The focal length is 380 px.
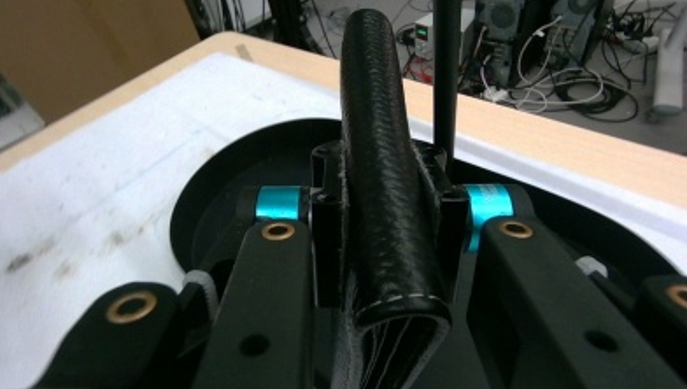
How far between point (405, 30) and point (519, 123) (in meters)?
1.645

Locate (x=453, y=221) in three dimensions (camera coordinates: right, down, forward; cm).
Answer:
(2.6, 0.6, 8.9)

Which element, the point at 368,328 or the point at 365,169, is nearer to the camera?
the point at 368,328

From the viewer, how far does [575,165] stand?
0.273 meters

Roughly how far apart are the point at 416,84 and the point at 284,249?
1.108 feet

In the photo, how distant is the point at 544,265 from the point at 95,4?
1.677 meters

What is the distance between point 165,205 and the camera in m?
0.296

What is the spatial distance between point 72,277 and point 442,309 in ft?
0.911

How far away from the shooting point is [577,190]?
0.248m

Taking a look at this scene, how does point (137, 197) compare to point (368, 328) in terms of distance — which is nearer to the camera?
point (368, 328)

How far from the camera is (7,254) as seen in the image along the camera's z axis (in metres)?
0.284

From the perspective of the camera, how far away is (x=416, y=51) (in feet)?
5.475

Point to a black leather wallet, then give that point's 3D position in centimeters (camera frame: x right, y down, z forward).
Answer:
[386, 202], at (1.0, 0.2, 9.2)

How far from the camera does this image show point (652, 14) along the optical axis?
149.7cm

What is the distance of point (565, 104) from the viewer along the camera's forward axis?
4.261ft

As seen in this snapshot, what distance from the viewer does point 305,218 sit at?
9.0 cm

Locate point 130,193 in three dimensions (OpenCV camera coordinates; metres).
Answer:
(-0.175, -0.001, 0.313)

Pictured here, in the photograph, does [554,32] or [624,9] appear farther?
[624,9]
